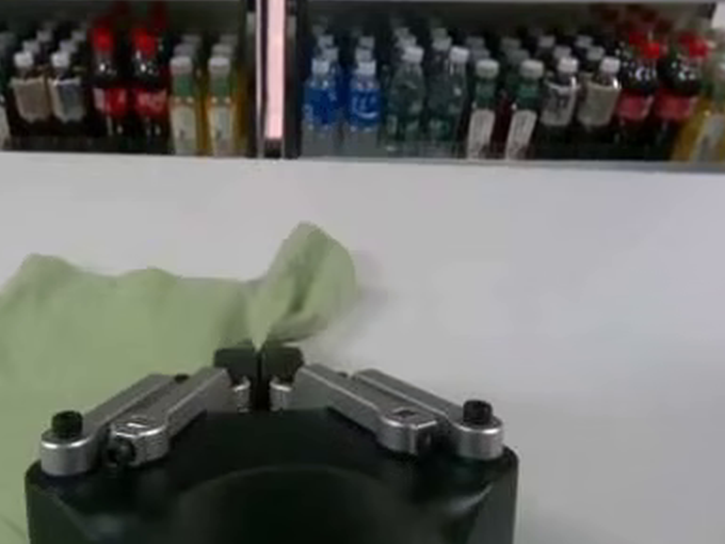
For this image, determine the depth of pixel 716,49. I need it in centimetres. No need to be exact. 125
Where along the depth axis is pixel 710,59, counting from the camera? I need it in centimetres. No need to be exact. 115
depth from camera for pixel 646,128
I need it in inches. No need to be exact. 47
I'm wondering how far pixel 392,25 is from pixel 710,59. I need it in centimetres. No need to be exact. 56
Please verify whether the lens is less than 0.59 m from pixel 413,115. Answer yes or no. no
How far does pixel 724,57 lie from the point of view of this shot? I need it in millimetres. 1157
